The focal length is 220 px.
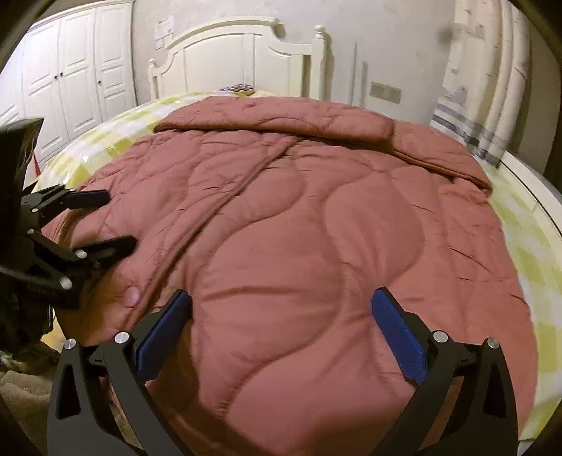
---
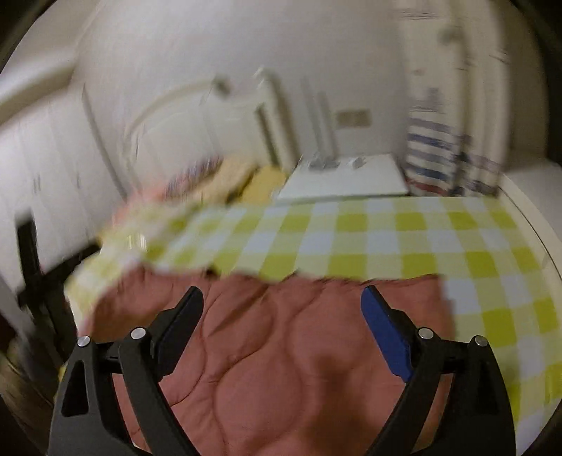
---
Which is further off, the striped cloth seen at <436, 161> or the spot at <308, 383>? My answer is the striped cloth seen at <436, 161>.
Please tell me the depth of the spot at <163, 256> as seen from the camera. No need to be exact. Maybe 20 in.
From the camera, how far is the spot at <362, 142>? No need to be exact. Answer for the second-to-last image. Roughly 9 in from the viewpoint.
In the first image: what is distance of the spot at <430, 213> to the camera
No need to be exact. 6 in from the camera.
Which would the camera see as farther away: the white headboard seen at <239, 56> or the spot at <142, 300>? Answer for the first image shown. The white headboard seen at <239, 56> is the farther one.
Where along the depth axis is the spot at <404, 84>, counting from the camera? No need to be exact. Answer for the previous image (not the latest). Looks like 33 in.
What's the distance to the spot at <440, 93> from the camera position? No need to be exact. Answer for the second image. 19 in.
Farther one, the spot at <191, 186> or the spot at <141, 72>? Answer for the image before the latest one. Probably the spot at <141, 72>.
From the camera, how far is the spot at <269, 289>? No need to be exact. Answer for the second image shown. 13 in from the camera.
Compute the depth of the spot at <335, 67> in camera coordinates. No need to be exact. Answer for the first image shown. The camera is 37 in from the spot at <335, 67>.
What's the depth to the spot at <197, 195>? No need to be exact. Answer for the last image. The spot at <197, 195> sits about 40 in away.
